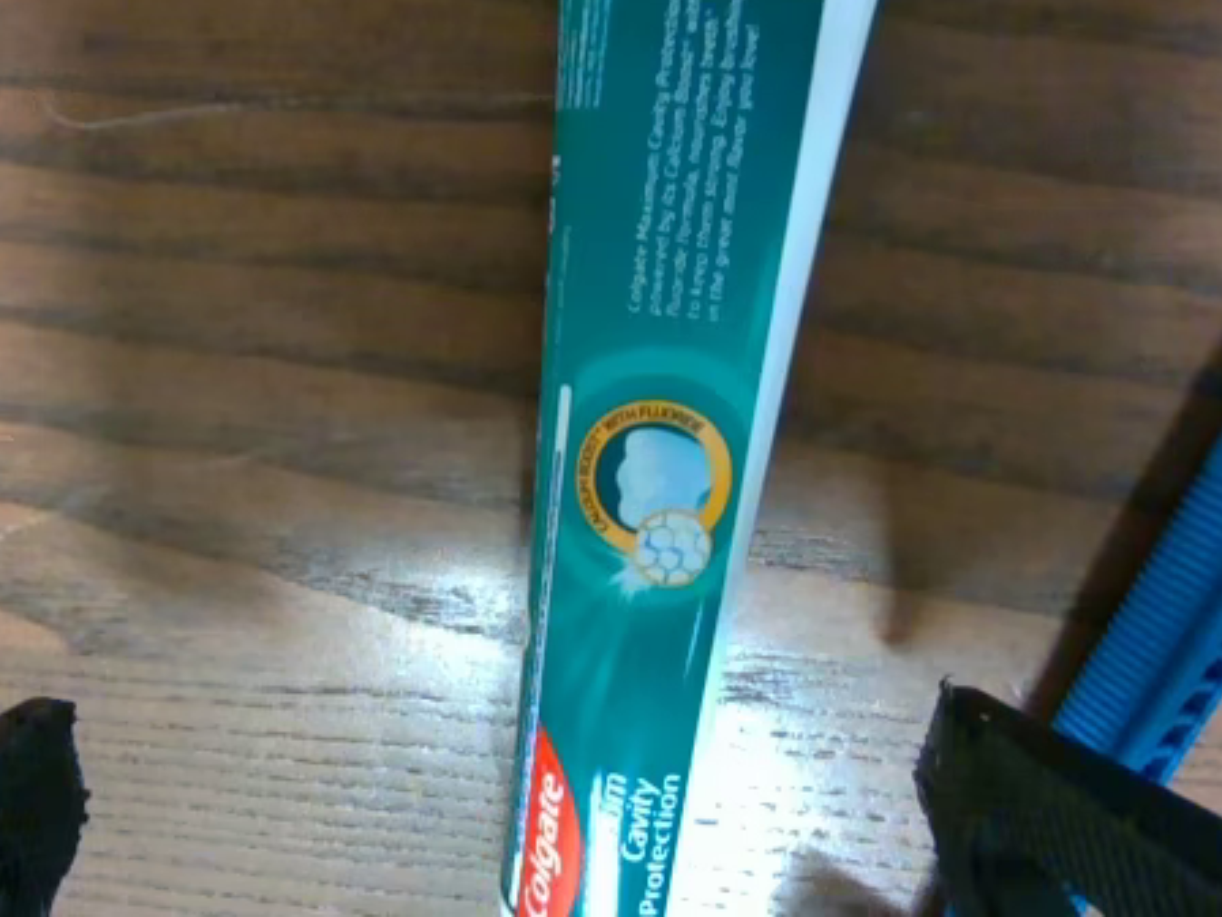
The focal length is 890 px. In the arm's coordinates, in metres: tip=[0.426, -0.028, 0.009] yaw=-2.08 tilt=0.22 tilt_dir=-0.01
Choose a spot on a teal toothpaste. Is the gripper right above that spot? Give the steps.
Teal toothpaste: at (714, 23)
Where the gripper would land: (493, 657)
Error right in the image ≈ 0.019 m
Error up in the image ≈ 0.072 m
Image right, in the arm's axes = (cos(yaw), sin(yaw)) = (cos(-2.08), sin(-2.08)) = (-0.487, -0.873)
Image up, in the arm's axes = (-sin(yaw), cos(yaw)) = (0.873, -0.487)
Move = error right * image right + error up * image up = 0.019 * (-0.487, -0.873) + 0.072 * (0.873, -0.487) = (0.054, -0.052) m
New position = tip + move = (0.426, -0.028) + (0.054, -0.052) = (0.480, -0.080) m
Length of the move = sqrt(0.054^2 + (-0.052)^2) = 0.075 m
Lined up (within 0.02 m)? 0.075 >= 0.02, so no
